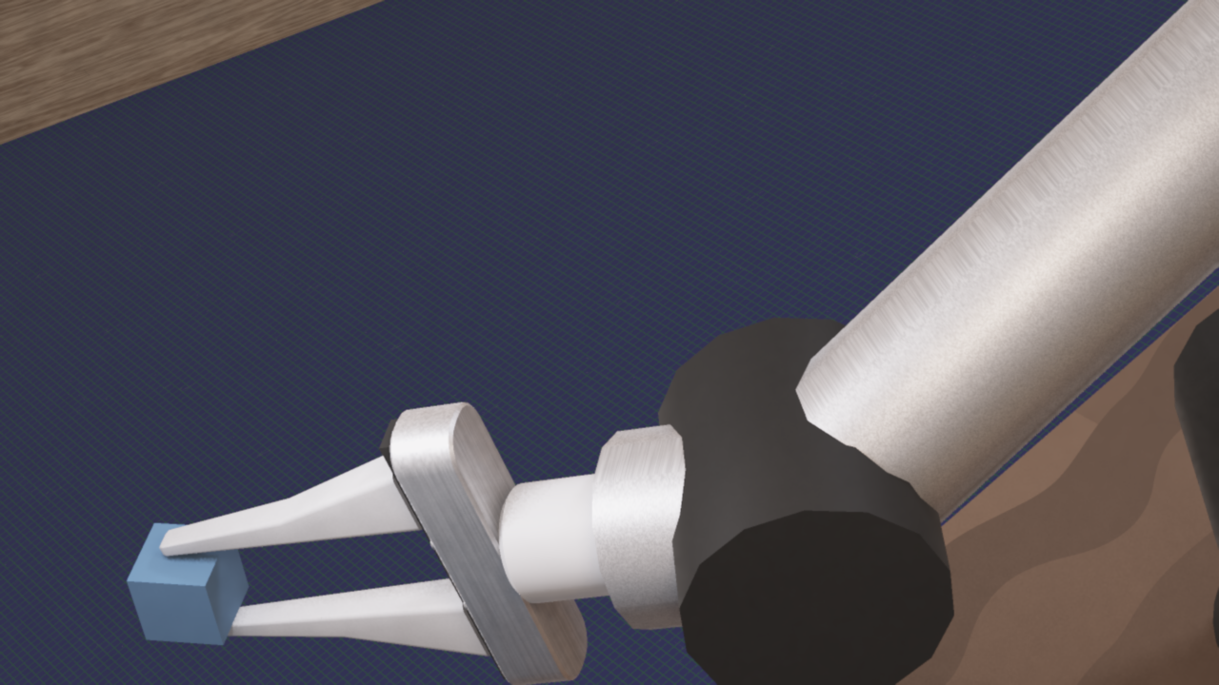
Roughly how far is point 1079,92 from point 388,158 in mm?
748

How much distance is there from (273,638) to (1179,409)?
1.526 metres

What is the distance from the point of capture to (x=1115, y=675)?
55.33 inches

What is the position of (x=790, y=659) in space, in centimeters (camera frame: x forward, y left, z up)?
(116.3, -6.8, -11.8)

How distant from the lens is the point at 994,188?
1160 millimetres

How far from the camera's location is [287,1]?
3.451 m

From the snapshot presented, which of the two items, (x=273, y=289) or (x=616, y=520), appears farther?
(x=273, y=289)

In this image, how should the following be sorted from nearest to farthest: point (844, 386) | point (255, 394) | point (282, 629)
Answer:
point (844, 386) < point (282, 629) < point (255, 394)

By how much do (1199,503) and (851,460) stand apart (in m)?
0.376

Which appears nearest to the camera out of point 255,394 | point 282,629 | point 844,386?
point 844,386

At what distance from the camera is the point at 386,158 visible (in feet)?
10.588

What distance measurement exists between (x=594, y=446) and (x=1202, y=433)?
1.504 metres

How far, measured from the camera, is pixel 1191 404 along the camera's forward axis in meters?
1.302

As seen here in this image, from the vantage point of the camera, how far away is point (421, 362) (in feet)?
9.684

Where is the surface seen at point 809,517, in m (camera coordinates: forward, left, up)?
(1.118, -0.071, -0.063)

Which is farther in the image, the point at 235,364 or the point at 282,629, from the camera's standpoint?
the point at 235,364

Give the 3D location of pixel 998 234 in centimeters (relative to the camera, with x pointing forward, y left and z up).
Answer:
(113.7, -14.2, 3.9)

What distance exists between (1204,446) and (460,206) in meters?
1.882

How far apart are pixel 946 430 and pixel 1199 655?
1.017 ft

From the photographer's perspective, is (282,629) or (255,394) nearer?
(282,629)

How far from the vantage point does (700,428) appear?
117.9 centimetres

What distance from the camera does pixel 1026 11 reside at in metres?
3.002

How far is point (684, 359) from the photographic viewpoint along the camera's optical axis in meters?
2.810
